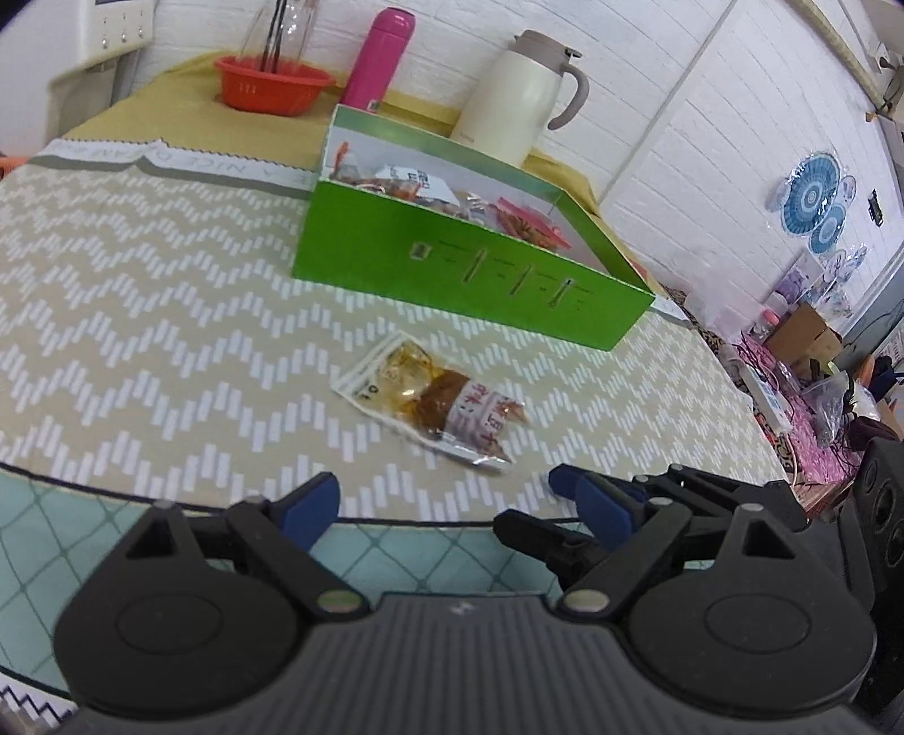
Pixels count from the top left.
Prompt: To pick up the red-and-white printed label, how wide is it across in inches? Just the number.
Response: 1.0

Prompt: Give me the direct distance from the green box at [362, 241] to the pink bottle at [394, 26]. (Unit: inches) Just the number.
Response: 18.3

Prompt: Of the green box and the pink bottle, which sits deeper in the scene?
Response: pink bottle

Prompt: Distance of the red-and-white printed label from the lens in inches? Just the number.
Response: 7.9

